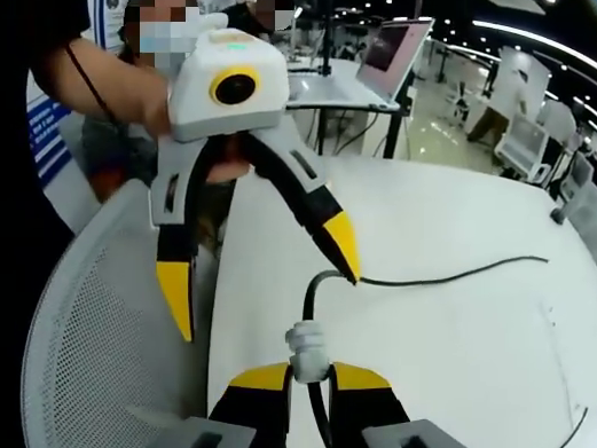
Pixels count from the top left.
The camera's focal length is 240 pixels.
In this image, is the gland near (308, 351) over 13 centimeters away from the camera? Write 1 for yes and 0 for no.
0
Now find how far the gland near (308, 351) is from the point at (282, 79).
14.7 centimeters.
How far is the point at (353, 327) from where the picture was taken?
27.4 centimeters.
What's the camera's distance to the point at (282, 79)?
12.3 centimeters.
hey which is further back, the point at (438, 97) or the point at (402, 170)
The point at (438, 97).
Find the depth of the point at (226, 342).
25.4 centimeters.
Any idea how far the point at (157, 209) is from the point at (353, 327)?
25.0 centimeters.
